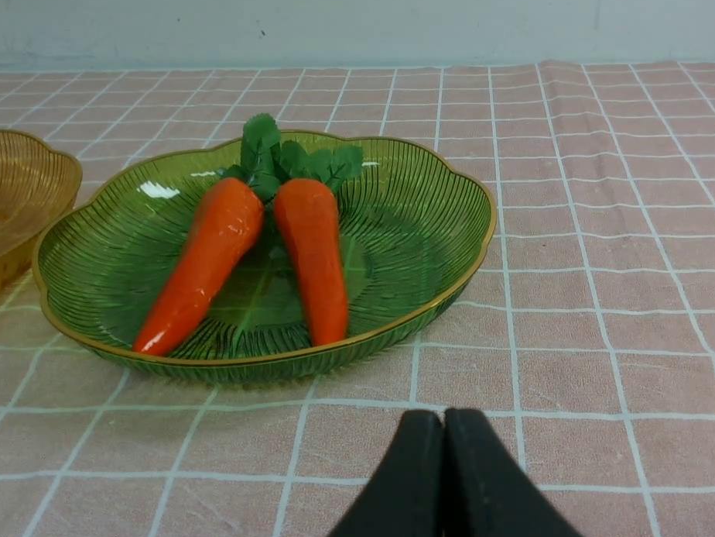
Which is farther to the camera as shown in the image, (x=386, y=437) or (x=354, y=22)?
(x=354, y=22)

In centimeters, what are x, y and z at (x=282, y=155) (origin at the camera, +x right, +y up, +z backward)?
(-4.9, 7.5, -47.5)

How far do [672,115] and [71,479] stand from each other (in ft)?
1.759

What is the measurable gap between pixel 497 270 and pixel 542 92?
31.7cm

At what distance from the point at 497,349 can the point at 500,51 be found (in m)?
0.475

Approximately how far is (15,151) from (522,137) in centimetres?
38.4

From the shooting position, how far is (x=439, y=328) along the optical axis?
1.213 ft

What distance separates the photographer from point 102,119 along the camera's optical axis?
0.670 meters

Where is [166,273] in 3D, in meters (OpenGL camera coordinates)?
(-0.113, -0.003, -0.430)

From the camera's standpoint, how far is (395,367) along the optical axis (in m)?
0.345

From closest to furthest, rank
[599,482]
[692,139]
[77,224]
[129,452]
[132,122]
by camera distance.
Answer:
[599,482]
[129,452]
[77,224]
[692,139]
[132,122]

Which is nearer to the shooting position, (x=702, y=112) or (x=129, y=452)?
(x=129, y=452)

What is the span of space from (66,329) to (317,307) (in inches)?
4.48

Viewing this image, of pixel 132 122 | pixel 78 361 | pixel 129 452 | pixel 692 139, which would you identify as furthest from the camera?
pixel 132 122

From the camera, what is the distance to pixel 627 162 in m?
0.524

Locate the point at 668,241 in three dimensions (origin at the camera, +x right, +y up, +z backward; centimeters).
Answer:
(19.5, 1.7, -42.7)

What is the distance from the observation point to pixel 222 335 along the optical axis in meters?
0.382

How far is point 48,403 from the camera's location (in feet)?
1.148

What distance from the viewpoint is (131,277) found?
0.420 meters

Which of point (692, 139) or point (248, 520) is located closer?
point (248, 520)

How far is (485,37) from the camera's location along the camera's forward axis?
0.728 meters

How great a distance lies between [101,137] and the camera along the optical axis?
0.635 m

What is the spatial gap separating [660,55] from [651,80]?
63 mm
